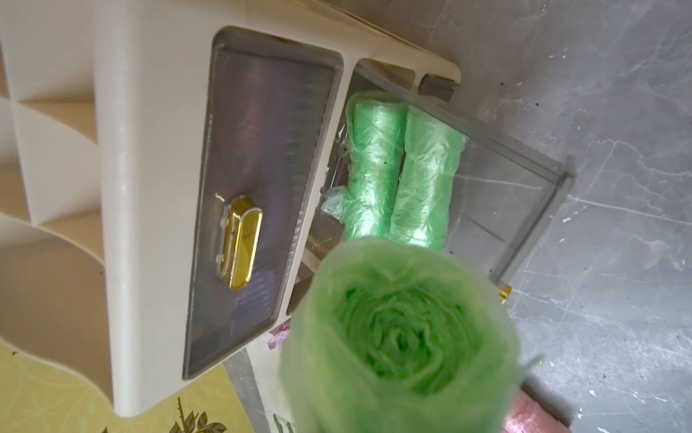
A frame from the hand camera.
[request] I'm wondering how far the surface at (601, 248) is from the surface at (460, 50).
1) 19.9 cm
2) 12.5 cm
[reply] 1
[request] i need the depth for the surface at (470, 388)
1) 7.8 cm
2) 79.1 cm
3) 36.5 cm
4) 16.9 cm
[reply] 1
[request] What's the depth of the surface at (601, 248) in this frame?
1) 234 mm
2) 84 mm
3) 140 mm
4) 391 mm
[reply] 1
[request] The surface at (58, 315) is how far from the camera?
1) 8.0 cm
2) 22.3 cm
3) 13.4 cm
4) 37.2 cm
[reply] 2
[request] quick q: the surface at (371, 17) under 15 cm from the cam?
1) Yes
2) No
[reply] 2
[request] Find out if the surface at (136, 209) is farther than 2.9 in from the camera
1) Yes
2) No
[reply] 1
